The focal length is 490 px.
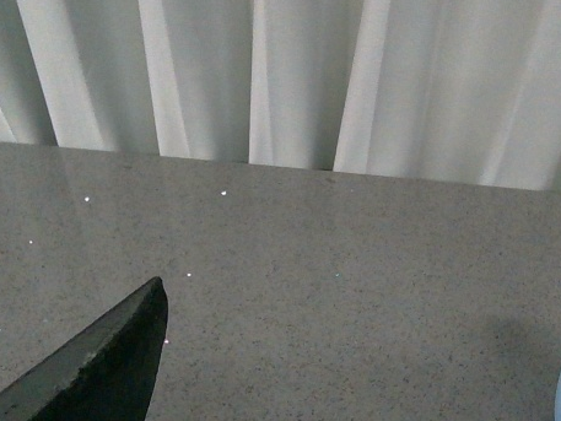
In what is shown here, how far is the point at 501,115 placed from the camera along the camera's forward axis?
588mm

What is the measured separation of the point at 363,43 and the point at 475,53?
13.6 cm

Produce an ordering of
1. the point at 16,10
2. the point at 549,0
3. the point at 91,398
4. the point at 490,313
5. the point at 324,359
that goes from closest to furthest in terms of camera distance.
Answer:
the point at 91,398
the point at 324,359
the point at 490,313
the point at 549,0
the point at 16,10

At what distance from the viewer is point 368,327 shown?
44.3cm

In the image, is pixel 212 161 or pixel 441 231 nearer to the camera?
pixel 441 231

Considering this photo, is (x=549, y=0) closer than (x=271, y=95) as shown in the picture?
Yes

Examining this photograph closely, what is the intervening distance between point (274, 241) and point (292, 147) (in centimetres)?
16.2

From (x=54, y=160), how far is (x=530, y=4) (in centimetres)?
65.1

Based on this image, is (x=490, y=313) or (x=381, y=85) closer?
(x=490, y=313)

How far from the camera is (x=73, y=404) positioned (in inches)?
2.80

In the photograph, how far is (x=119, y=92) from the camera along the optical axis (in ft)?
2.303

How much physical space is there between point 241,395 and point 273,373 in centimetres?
3.1

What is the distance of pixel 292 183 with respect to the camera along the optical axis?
2.152 ft

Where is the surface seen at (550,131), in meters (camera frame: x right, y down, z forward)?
(0.338, -0.098, 0.582)

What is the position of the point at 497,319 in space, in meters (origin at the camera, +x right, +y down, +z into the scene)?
(0.203, 0.102, 0.444)

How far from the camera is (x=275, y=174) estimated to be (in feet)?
2.216

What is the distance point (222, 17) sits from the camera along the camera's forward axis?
24.02 inches

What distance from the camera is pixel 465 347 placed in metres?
0.419

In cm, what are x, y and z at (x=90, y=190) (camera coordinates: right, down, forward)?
(-24.4, -2.6, 65.1)

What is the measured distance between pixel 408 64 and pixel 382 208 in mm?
175

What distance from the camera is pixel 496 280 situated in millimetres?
487

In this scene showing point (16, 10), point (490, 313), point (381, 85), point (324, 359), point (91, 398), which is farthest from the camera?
point (16, 10)

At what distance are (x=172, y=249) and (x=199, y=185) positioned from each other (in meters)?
0.133
